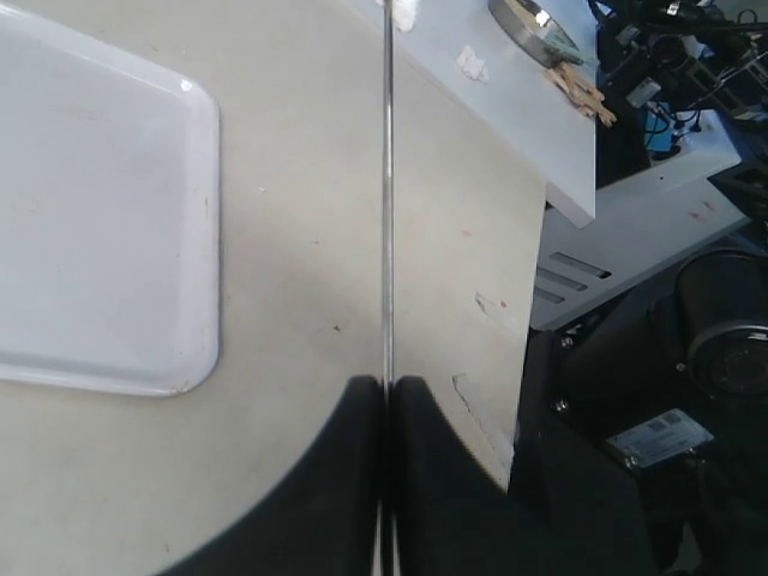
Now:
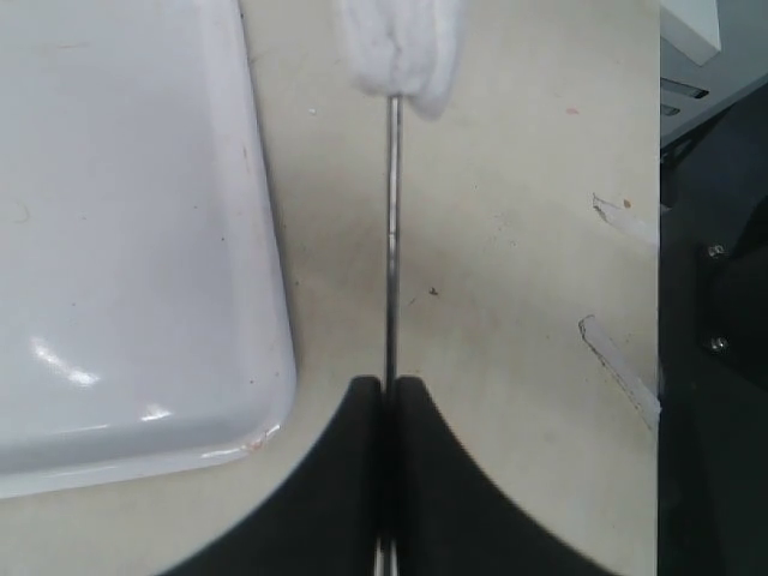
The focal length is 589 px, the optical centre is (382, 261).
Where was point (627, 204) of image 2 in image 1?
[503, 304]
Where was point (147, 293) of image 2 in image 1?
[114, 276]
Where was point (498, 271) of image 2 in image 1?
[391, 326]
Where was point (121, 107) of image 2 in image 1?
[120, 157]
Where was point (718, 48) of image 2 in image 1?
[593, 218]
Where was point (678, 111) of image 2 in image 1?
[585, 287]
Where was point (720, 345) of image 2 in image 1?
[562, 406]
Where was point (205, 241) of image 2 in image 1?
[165, 253]
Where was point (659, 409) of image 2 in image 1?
[512, 453]
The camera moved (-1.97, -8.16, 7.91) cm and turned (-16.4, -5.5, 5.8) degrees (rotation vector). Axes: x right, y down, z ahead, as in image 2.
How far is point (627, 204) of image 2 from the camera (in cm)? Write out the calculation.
Same point in image 1: (503, 304)
Lens distortion: small
With the camera's turn undone = (503, 304) rotated by (16.4, 5.5, -5.8) degrees = (562, 116)
Disparity in y = 116 - 204 = -88 px
Pixels from centre = 116 - 261 = -145 px
Depth = (focal length * move down - pixels from centre * move ahead) / disparity = (589 * (-8.16) - (-145) * 7.91) / (-88) = (-4806.24 - (-1146.95)) / (-88) = -3659.29 / (-88) = 41.6 cm
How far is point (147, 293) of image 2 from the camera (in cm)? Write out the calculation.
Same point in image 1: (114, 276)
Lens distortion: small
With the camera's turn undone = (114, 276) rotated by (16.4, 5.5, -5.8) degrees = (168, 131)
Disparity in y = 131 - 293 = -162 px
Pixels from centre = 131 - 261 = -130 px
Depth = (focal length * move down - pixels from centre * move ahead) / disparity = (589 * (-8.16) - (-130) * 7.91) / (-162) = (-4806.24 - (-1028.3)) / (-162) = -3777.94 / (-162) = 23.3 cm
